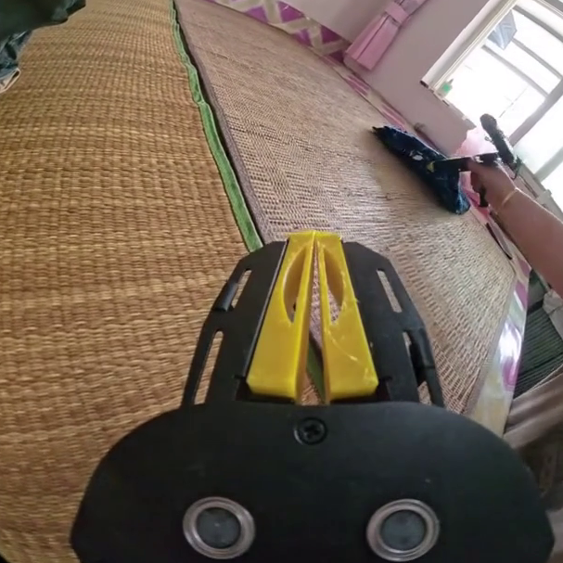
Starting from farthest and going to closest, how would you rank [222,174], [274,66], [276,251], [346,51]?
1. [346,51]
2. [274,66]
3. [222,174]
4. [276,251]

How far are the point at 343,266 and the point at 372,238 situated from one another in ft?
0.851

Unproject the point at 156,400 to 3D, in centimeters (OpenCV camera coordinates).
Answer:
(-7.0, 6.8, 13.3)

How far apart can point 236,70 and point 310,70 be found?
1.973 ft

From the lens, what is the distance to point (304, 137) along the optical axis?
15.89 inches

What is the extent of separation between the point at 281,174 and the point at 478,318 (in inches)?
15.72

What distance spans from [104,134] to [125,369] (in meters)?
0.205

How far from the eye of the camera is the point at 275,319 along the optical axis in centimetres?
8.4

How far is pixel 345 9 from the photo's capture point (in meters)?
1.179

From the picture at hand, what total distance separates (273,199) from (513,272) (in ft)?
3.013

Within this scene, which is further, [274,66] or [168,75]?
[274,66]

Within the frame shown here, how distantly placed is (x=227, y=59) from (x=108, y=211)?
1.756 ft

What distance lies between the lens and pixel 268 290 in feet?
0.303

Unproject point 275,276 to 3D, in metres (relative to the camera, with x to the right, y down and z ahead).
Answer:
(-0.002, -0.002, 0.097)

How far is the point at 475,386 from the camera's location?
0.273 meters

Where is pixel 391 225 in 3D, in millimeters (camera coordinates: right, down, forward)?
(174, -85, 382)

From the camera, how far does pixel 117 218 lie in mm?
169

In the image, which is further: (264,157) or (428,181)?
(428,181)

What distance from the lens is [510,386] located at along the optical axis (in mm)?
325

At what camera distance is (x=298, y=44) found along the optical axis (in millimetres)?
1145

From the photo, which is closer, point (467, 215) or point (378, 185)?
point (378, 185)

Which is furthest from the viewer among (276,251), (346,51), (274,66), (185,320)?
(346,51)

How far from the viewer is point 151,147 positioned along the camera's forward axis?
215mm
